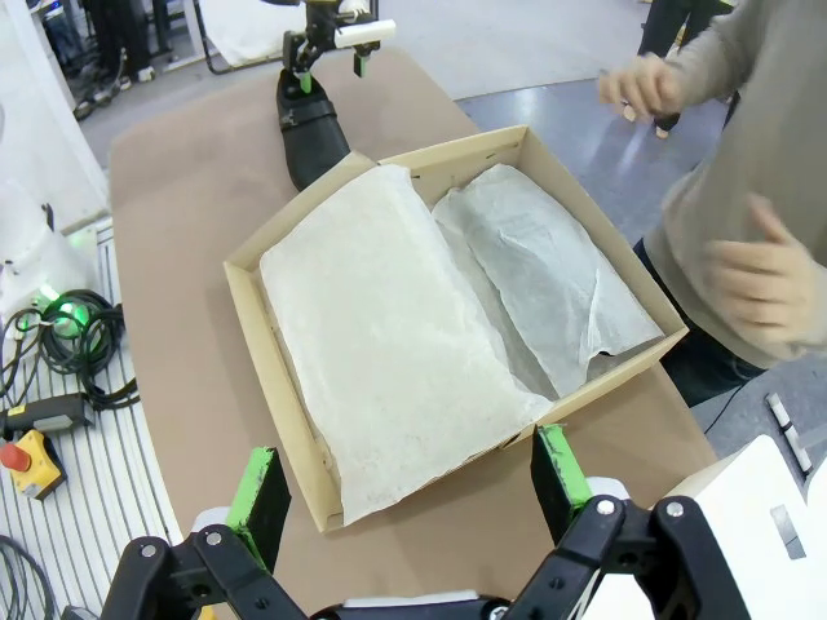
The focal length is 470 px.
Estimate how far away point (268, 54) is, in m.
2.289
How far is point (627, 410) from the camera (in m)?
0.503
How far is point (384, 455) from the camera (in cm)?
42.9
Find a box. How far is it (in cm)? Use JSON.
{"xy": [443, 167], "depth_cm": 55.4}
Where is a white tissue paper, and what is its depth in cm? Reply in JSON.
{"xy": [566, 300], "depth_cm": 47.0}
